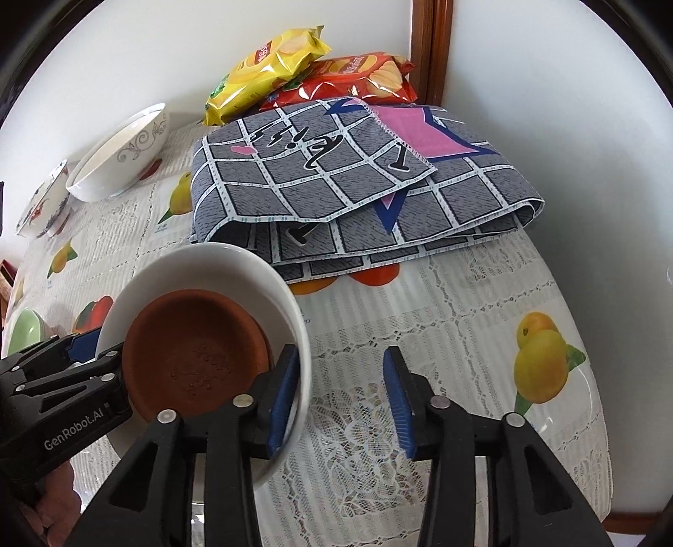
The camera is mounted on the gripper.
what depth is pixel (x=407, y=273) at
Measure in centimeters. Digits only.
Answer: 16.9
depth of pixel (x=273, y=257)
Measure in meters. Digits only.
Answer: 0.151
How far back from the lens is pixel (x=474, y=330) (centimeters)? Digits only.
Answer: 14.9
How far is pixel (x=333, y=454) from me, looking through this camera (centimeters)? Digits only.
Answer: 12.0
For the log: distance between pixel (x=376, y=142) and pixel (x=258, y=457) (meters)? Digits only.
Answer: 0.218
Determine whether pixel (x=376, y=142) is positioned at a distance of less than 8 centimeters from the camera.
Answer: no
